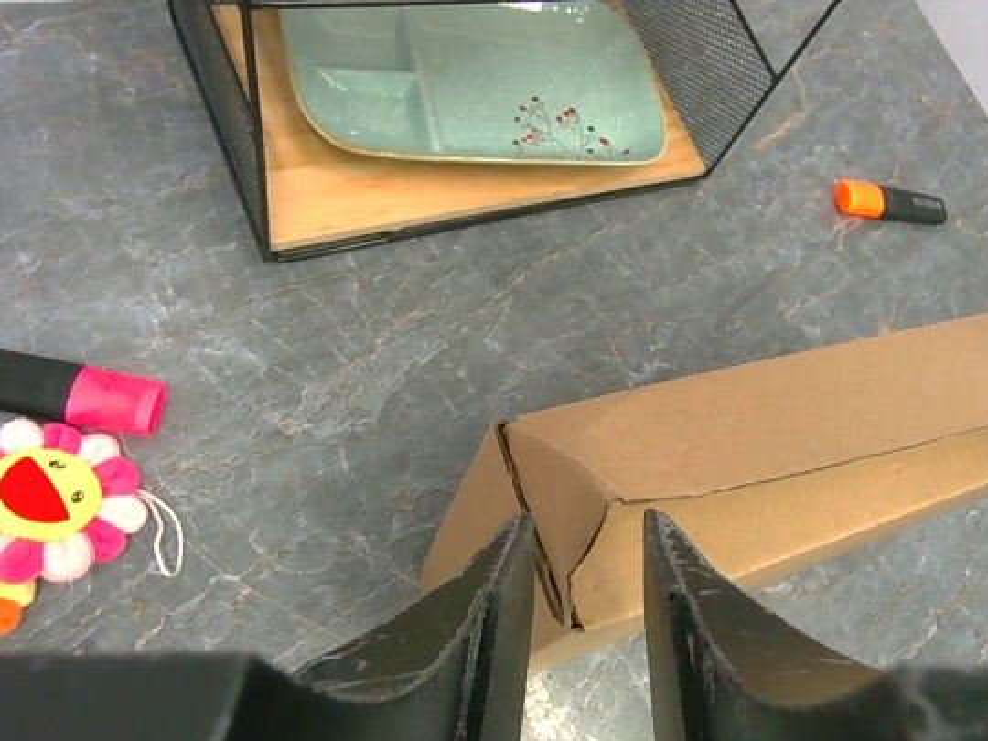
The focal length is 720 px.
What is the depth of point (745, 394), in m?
0.202
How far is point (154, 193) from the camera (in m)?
0.362
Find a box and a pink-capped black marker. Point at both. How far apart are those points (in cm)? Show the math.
Box: pixel (787, 461), depth ≈ 17.7 cm
Pink-capped black marker: pixel (42, 388), depth ≈ 30.3 cm
Difference across the image ≈ 28.5 cm
Depth difference = 30.3 - 17.7 = 12.6 cm
Straight-line distance = sqrt(difference across the image^2 + depth difference^2) = sqrt(28.5^2 + 12.6^2) = 31.2 cm
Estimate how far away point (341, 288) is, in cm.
38.2
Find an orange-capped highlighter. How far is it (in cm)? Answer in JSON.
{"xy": [860, 196], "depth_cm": 53.4}
